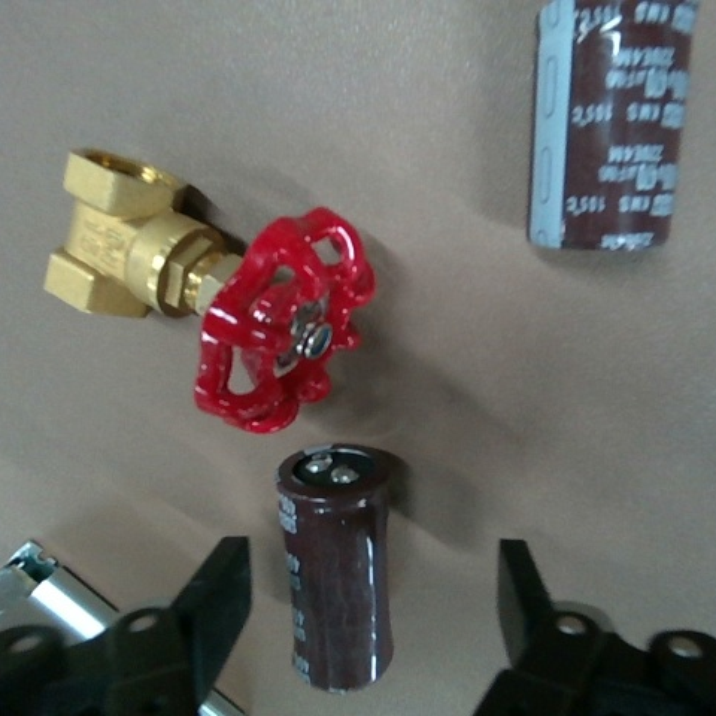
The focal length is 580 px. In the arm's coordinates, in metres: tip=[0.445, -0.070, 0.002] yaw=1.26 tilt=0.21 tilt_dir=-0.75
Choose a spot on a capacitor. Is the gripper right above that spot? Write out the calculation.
Capacitor: pixel (333, 485)
Where the gripper would land: (372, 583)
Gap right in the image ≈ -0.007 m
Gap up in the image ≈ 0.035 m
Image right, in the arm's axes = (cos(yaw), sin(yaw)) = (cos(1.26), sin(1.26)) = (0.306, 0.952)
Image up, in the arm's axes = (-sin(yaw), cos(yaw)) = (-0.952, 0.306)
Move = gap right * image right + gap up * image up = -0.007 * (0.306, 0.952) + 0.035 * (-0.952, 0.306) = (-0.035, 0.004) m
Target = tip + move = (0.445, -0.070) + (-0.035, 0.004) = (0.410, -0.066) m
Length of the move = sqrt((-0.035)^2 + 0.004^2) = 0.035 m
Lined up (within 0.02 m)? 0.035 >= 0.02, so no
